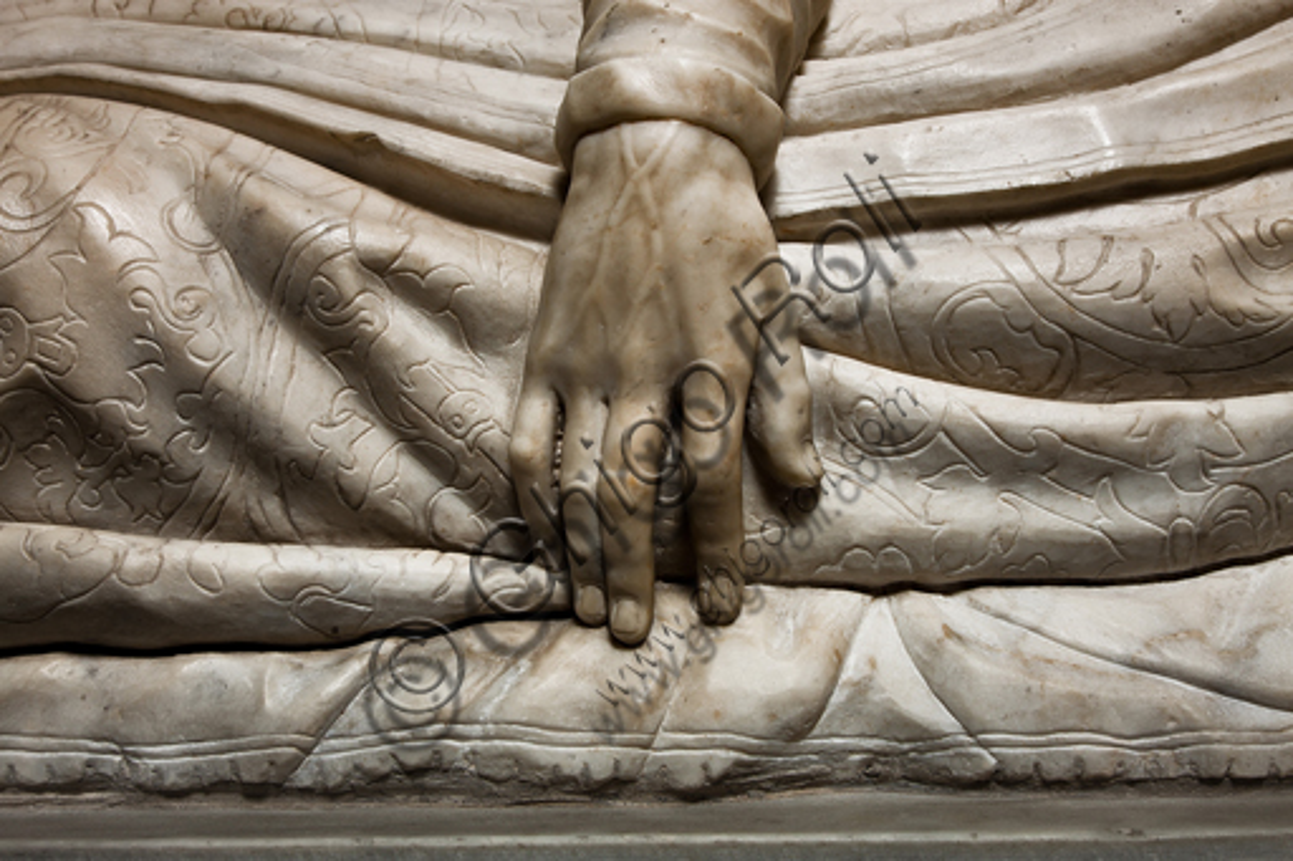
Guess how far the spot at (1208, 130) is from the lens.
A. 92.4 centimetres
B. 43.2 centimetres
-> B. 43.2 centimetres
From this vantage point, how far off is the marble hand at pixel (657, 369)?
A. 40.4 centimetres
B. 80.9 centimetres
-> A. 40.4 centimetres
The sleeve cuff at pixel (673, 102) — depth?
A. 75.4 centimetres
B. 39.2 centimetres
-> B. 39.2 centimetres
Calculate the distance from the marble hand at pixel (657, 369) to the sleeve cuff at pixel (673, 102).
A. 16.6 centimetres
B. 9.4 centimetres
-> B. 9.4 centimetres
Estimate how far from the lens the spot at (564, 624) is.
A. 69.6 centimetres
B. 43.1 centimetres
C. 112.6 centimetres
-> B. 43.1 centimetres
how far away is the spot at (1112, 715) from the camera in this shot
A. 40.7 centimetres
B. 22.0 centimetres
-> A. 40.7 centimetres
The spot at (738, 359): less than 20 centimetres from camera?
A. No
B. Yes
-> A. No
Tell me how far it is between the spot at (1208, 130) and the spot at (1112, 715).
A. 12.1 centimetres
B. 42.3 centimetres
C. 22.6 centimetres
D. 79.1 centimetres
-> C. 22.6 centimetres
